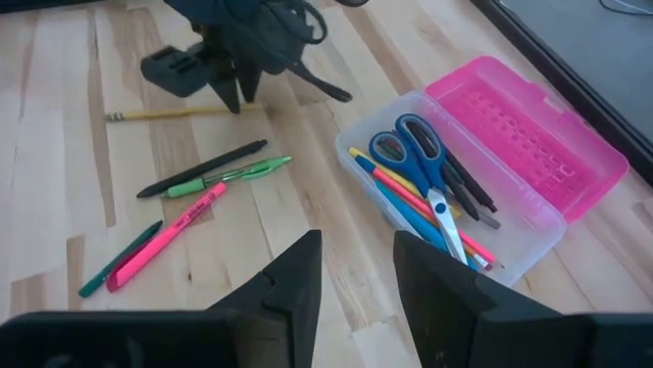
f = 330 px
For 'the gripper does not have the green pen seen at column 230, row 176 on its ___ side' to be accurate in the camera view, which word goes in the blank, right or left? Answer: right
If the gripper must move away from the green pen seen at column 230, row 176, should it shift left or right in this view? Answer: right
